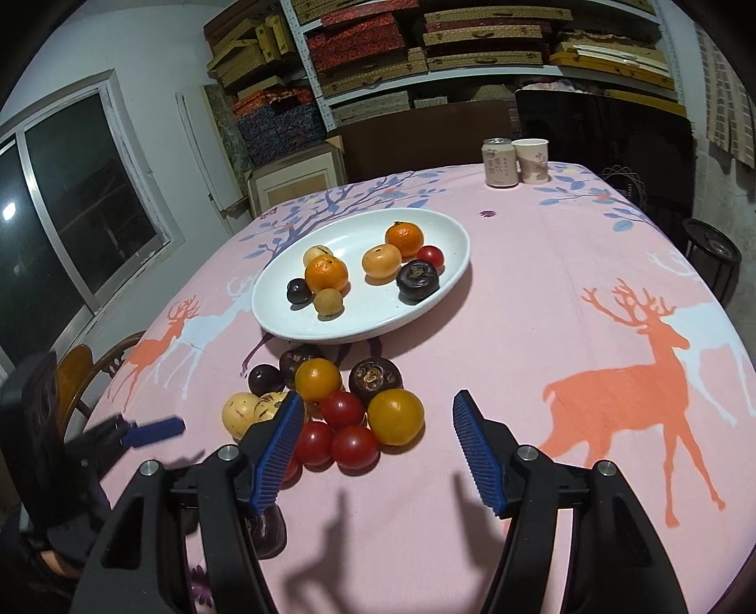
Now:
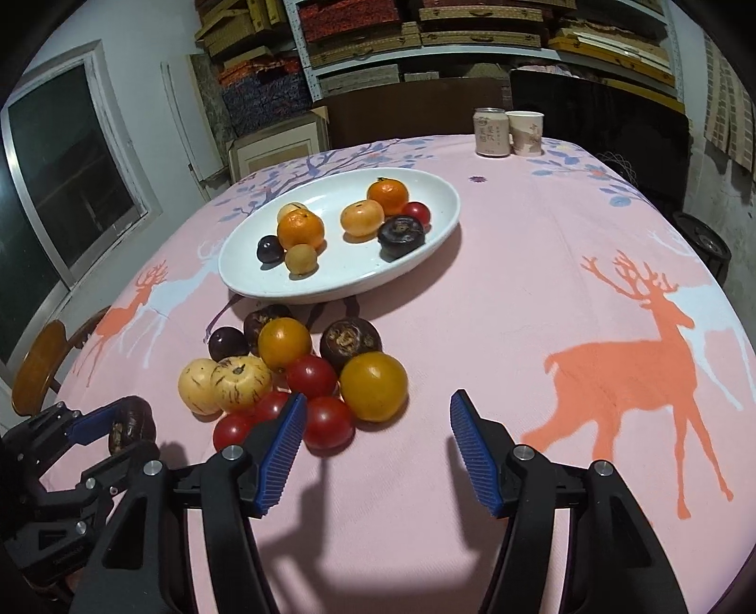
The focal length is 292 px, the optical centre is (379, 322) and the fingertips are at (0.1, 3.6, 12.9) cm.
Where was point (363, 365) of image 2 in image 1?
[386, 399]
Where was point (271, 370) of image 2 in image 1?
[307, 404]
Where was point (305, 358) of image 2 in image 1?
[337, 394]
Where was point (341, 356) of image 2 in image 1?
[368, 392]
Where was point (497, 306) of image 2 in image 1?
[503, 342]
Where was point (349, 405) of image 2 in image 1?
[375, 432]
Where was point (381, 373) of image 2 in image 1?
[401, 405]
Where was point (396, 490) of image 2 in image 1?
[413, 505]
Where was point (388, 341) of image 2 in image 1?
[407, 377]
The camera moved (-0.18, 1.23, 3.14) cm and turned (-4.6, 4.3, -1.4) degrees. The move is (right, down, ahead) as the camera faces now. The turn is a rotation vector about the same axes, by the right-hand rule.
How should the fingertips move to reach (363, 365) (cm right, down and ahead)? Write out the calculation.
Same point in image 1: (386, 399)
Lens distortion: too large to triangulate
Depth by eye ≈ 14.9 cm
Right of the camera = (x − centre x) × depth / focal length = (363 − 379) × 14.9 / 292 = -0.8 cm
Down from the camera = (y − centre y) × depth / focal length = (365 − 322) × 14.9 / 292 = 2.2 cm
From the fingertips = (right, down, depth) − fingertips = (-0.8, 2.2, 14.9) − (0.1, 3.6, 12.9) = (-0.9, -1.4, 2.0) cm
If I closed now, would that point be between the fingertips? no
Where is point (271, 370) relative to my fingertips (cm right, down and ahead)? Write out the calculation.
Same point in image 1: (307, 404)
Lens distortion: too large to triangulate
Depth by eye ≈ 17.8 cm
Right of the camera ≈ -7.0 cm
Down from the camera ≈ 3.1 cm
From the fingertips = (right, down, depth) − fingertips = (-7.0, 3.1, 17.8) − (0.1, 3.6, 12.9) = (-7.1, -0.5, 4.9) cm
If I closed now, would that point be between the fingertips? no
